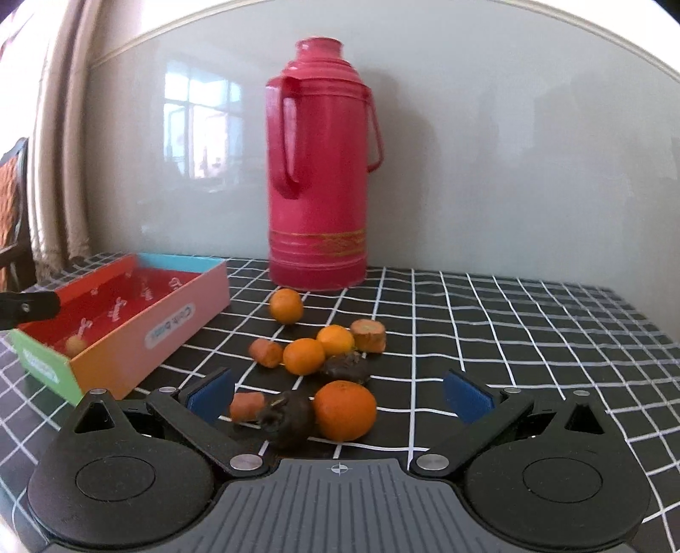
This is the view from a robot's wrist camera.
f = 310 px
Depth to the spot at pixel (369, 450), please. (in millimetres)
184 mm.
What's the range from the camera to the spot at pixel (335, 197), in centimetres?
39.2 cm.
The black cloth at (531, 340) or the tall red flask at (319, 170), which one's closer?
The black cloth.
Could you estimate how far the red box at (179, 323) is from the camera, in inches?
11.1 in.
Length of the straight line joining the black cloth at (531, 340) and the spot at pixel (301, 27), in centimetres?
61.2 cm.
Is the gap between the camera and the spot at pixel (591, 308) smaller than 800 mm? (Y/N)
Y.
